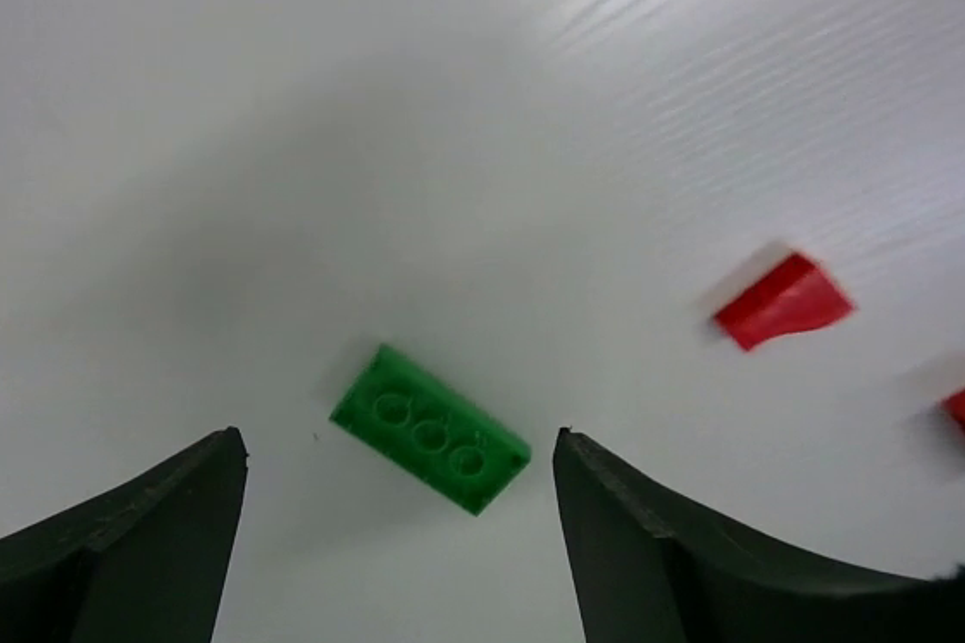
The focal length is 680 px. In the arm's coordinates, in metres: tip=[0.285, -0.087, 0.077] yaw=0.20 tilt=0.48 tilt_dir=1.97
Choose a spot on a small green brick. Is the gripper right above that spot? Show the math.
Small green brick: pixel (398, 409)
Where the gripper would land: (430, 318)
Gap right in the picture ≈ -0.010 m
Gap up in the picture ≈ -0.031 m
Picture right, in the arm's axes = (cos(yaw), sin(yaw)) = (cos(0.20), sin(0.20)) = (0.980, 0.199)
Picture up, in the arm's axes = (-sin(yaw), cos(yaw)) = (-0.199, 0.980)
Move = gap right * picture right + gap up * picture up = -0.010 * (0.980, 0.199) + (-0.031) * (-0.199, 0.980) = (-0.004, -0.032) m
New position = tip + move = (0.285, -0.087) + (-0.004, -0.032) = (0.281, -0.119) m
Length of the move = sqrt((-0.004)^2 + (-0.032)^2) = 0.032 m
Lined up (within 0.02 m)? 0.032 >= 0.02, so no
